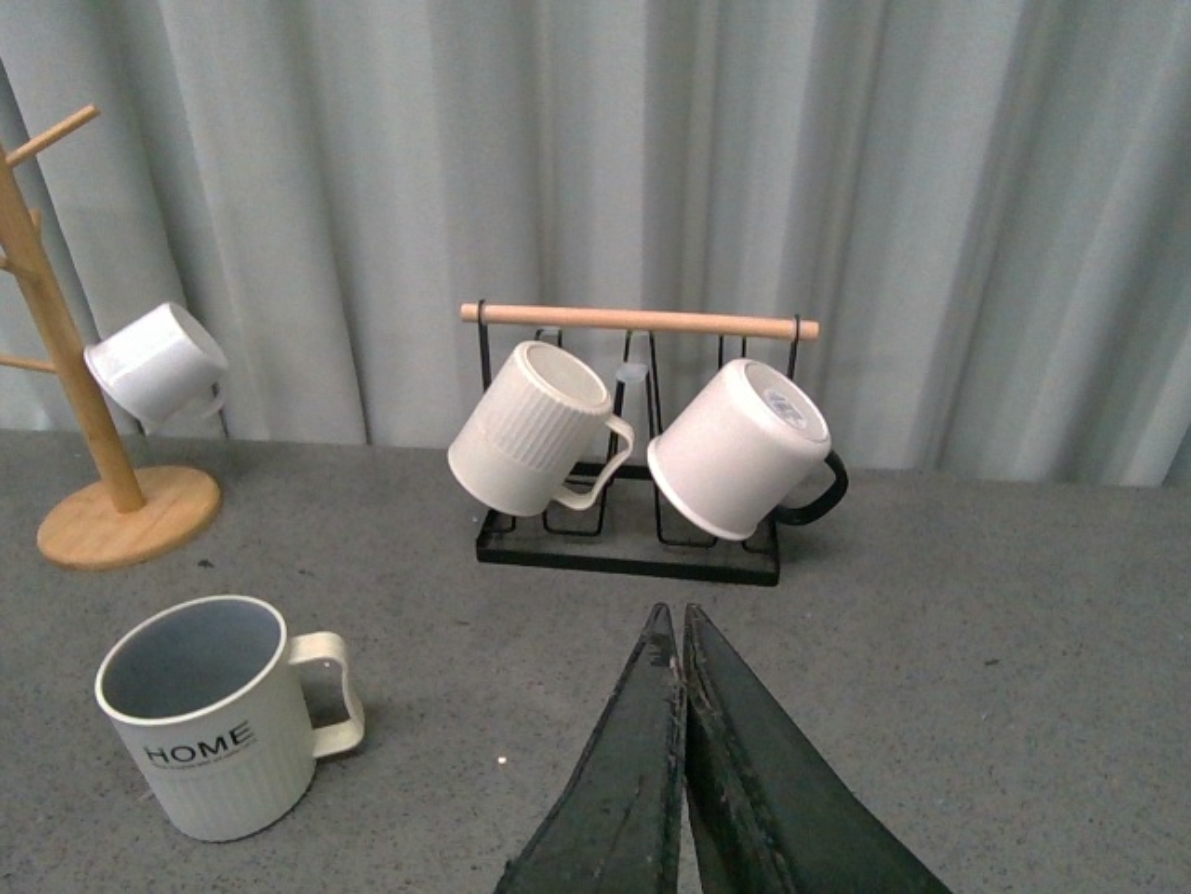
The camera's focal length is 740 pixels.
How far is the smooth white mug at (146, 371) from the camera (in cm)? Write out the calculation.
Actual size ~ 8.2 cm
Edges: (108, 396), (207, 333)
Size in pixels = sqrt((207 - 108)**2 + (396 - 333)**2) = 117 px
Distance from the camera = focal length * actual size / size in pixels = 740 * 8.2 / 117 = 51.9 cm
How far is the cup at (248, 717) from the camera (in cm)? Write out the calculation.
Actual size ~ 11.5 cm
Edges: (180, 606), (299, 799)
Size in pixels = sqrt((299 - 180)**2 + (799 - 606)**2) = 227 px
Distance from the camera = focal length * actual size / size in pixels = 740 * 11.5 / 227 = 37.5 cm
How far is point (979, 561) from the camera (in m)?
0.561
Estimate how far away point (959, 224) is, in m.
0.565
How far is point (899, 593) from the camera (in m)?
0.528
